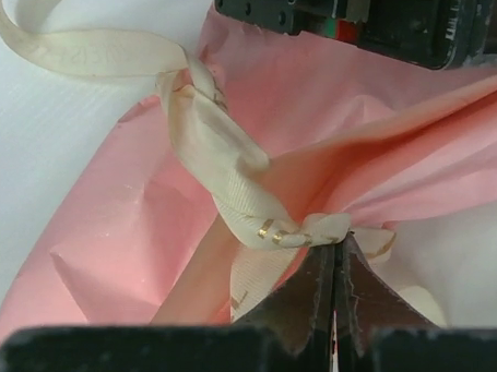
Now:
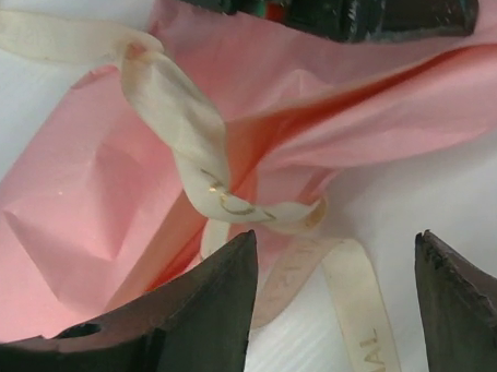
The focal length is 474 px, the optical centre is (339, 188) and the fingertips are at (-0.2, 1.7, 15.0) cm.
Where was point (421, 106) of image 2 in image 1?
out of view
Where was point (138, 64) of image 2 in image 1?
[181, 100]
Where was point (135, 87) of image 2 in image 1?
[177, 126]
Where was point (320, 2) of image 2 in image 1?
[406, 19]
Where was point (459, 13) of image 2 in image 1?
out of view
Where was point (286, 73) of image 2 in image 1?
[348, 99]
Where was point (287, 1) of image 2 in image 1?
[363, 18]
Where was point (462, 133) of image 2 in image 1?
out of view
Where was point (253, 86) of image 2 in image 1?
[312, 114]
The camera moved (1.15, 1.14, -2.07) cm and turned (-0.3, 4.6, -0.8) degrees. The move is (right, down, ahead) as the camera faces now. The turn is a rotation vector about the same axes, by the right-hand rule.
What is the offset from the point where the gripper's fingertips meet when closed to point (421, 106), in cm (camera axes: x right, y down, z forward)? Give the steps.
Same point in image 1: out of view, so can't triangulate
Depth ≈ 17.8 cm
Right of the camera = (x − centre x) × depth ÷ focal length = (421 − 339) × 17.8 ÷ 474 = 3.1 cm
Down from the camera = (y − centre y) × depth ÷ focal length = (106 − 188) × 17.8 ÷ 474 = -3.1 cm
Offset = (right, down, depth) − fingertips = (3.1, -3.1, 17.8) − (-0.2, 1.7, 15.0) = (3.3, -4.8, 2.8) cm
Is that point where the fingertips would close? no
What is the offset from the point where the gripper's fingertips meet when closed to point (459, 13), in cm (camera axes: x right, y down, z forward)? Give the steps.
Same point in image 1: out of view, so can't triangulate
Depth ≈ 17.2 cm
Right of the camera = (x − centre x) × depth ÷ focal length = (459 − 339) × 17.2 ÷ 474 = 4.4 cm
Down from the camera = (y − centre y) × depth ÷ focal length = (13 − 188) × 17.2 ÷ 474 = -6.4 cm
Offset = (right, down, depth) − fingertips = (4.4, -6.4, 17.2) − (-0.2, 1.7, 15.0) = (4.6, -8.1, 2.2) cm
Is that point where the fingertips would close? no
